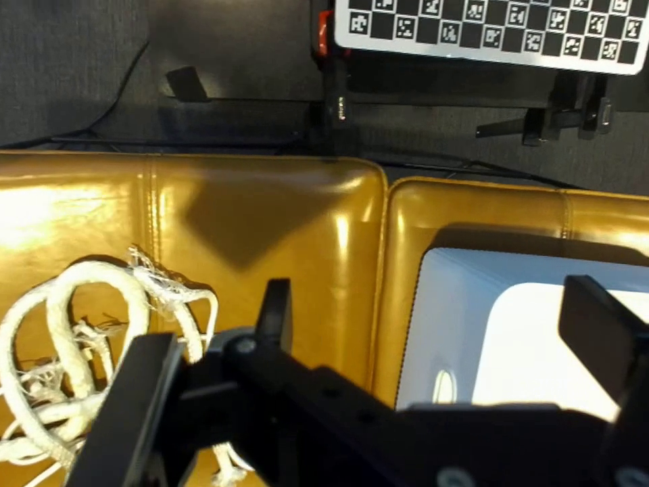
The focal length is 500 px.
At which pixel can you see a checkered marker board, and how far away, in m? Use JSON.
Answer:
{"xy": [495, 30], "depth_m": 0.418}

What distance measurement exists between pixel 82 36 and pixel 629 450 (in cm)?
128.2

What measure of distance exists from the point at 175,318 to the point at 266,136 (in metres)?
0.769

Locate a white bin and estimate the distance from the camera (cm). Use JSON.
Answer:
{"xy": [441, 311], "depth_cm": 43.2}

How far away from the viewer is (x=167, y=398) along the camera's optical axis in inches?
3.94

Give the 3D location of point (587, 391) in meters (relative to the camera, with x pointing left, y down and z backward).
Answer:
(-0.297, 0.167, -0.550)

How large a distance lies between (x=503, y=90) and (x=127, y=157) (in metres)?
0.363

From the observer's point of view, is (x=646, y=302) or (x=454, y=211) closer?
(x=646, y=302)

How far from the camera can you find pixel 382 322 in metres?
0.503

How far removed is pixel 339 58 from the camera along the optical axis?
16.95 inches

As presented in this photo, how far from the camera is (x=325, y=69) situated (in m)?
0.439

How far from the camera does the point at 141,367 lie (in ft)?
0.346

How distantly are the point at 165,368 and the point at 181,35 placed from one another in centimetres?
39.8

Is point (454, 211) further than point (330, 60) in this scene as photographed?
Yes

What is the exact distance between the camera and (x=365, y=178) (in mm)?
477

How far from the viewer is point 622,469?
0.227 feet

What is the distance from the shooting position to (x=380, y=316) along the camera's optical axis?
504mm

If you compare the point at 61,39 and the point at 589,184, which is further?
the point at 589,184

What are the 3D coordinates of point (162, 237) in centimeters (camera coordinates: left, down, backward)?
(15.2, -0.5, -47.3)
